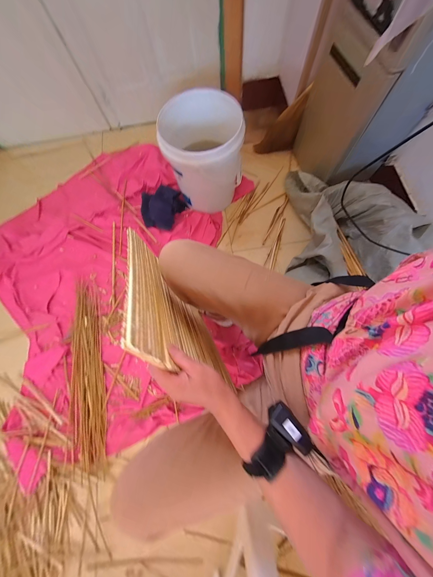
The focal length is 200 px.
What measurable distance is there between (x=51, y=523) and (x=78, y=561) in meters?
0.14

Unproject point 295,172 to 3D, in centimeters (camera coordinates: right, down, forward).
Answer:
(33.7, -49.2, 84.0)

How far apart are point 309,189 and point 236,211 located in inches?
12.22

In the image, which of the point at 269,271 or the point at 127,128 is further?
the point at 127,128

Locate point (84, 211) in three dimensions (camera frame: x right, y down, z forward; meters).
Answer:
(-0.624, -0.363, 0.934)

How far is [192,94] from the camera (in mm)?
639

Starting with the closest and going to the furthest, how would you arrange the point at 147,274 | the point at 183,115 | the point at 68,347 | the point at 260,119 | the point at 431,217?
the point at 147,274, the point at 431,217, the point at 183,115, the point at 68,347, the point at 260,119

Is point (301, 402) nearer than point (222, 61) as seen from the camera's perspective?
Yes

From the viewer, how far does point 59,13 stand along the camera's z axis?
0.71 metres

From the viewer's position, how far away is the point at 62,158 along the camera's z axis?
112.4 centimetres

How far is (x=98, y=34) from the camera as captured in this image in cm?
77.1

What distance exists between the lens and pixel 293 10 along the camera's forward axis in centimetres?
59.6

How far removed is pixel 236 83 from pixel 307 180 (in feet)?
2.10

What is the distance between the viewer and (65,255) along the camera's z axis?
2.934 ft

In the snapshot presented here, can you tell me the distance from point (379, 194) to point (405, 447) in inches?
30.27

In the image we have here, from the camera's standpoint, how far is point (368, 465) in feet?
0.61

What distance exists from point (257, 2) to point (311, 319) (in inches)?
38.79

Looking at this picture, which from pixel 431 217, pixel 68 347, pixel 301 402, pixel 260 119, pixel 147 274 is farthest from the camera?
pixel 260 119

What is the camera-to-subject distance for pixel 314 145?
36.52 inches

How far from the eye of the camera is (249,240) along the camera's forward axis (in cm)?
86.9

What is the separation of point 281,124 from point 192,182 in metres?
0.49

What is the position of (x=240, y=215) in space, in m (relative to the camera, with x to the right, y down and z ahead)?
(0.110, -0.331, 0.900)
